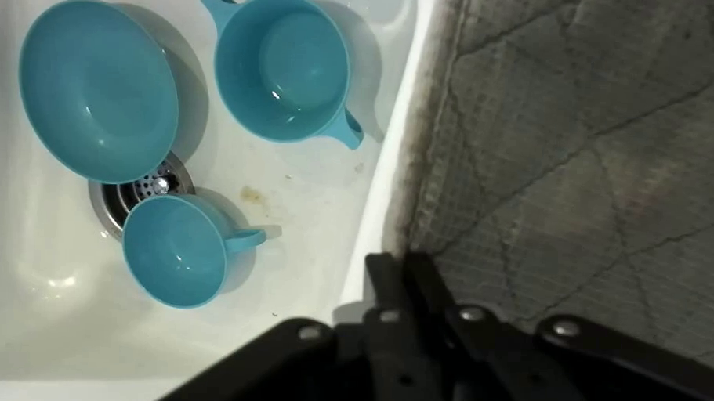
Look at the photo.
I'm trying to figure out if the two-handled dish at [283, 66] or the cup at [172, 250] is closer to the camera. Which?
two-handled dish
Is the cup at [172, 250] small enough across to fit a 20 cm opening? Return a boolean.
true
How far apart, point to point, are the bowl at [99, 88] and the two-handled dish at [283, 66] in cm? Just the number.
16.5
